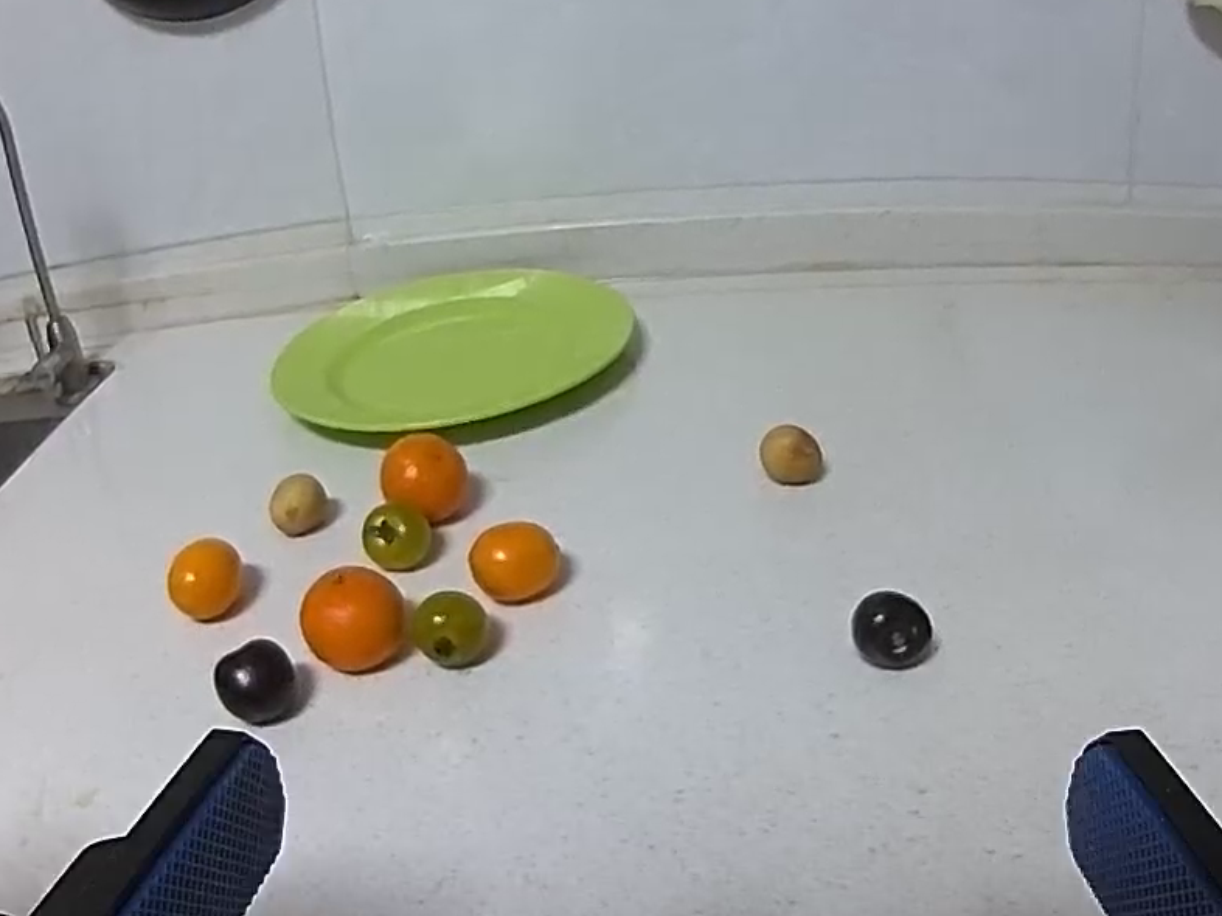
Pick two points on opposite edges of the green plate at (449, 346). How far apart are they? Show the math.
Real size ≈ 21.8 cm
Edges: (270, 386), (632, 313)
Size in pixels = √((632 - 270)² + (386 - 313)²) = 369 px
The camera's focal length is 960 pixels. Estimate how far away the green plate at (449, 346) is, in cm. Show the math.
Distance from the camera = focal length · real size / size in pixels = 960 · 21.8 / 369 = 56.7 cm
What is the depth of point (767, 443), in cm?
42.9
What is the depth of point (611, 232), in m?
0.653
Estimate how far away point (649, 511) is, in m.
0.421
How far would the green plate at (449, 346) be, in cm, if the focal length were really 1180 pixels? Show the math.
Distance from the camera = focal length · real size / size in pixels = 1180 · 21.8 / 369 = 69.7 cm
